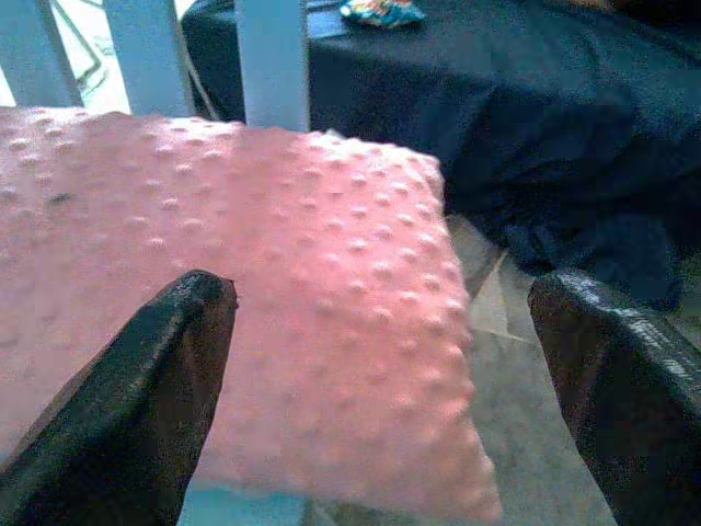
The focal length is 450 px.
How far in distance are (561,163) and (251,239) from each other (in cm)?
54.4

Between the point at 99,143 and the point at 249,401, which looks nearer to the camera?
the point at 249,401

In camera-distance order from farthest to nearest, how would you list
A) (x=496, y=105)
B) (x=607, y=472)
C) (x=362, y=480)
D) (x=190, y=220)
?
(x=496, y=105) > (x=190, y=220) > (x=362, y=480) > (x=607, y=472)

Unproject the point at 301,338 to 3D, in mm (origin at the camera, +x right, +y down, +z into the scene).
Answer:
(-23, 36, 202)

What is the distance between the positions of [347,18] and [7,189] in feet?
1.979

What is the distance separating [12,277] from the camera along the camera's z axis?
0.676 ft

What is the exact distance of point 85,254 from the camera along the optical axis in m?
0.214

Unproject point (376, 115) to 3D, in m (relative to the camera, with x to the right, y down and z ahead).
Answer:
(0.038, -0.222, 0.672)

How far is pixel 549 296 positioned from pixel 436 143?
23.55 inches

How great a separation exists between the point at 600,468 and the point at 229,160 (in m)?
0.240

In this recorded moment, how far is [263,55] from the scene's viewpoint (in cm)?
30.6

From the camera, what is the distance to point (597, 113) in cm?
56.9

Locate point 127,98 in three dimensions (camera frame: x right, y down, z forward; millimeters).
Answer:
(-169, -123, 329)

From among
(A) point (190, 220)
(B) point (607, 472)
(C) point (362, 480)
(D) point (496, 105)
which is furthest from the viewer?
(D) point (496, 105)

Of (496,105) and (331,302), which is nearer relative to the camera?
(331,302)

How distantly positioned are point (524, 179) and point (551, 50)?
0.620 feet

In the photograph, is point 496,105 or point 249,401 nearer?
point 249,401

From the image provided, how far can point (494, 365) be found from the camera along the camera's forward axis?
1.964ft

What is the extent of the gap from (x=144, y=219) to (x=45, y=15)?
0.653 ft

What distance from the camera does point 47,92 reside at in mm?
328

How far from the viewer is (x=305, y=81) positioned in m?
0.315

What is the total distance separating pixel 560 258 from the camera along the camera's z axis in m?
0.644

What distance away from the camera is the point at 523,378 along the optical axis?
0.585 m
